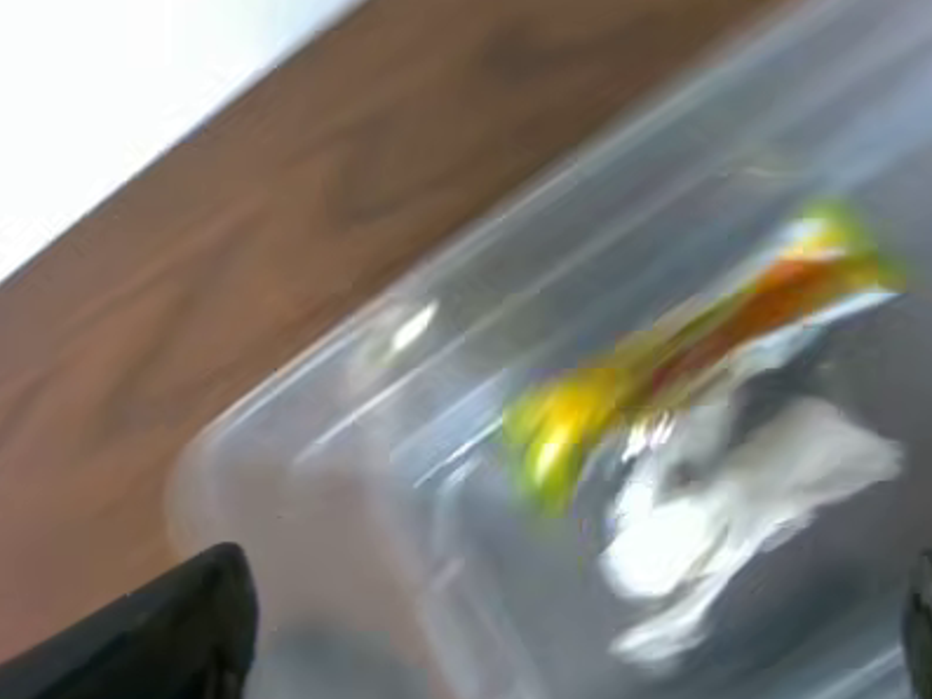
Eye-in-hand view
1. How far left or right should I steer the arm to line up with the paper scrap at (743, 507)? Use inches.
Approximately 2.0 inches right.
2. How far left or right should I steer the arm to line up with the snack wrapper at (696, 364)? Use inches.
Approximately 1.5 inches right.
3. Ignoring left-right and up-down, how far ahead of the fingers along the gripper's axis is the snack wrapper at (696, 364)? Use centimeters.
Approximately 14.3 centimeters.
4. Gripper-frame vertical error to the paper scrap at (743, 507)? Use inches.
It's 2.7 inches down.
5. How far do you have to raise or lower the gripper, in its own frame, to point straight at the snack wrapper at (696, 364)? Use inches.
It's 1.4 inches down.
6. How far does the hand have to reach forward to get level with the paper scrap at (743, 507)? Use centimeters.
The paper scrap at (743, 507): 11.2 centimeters.
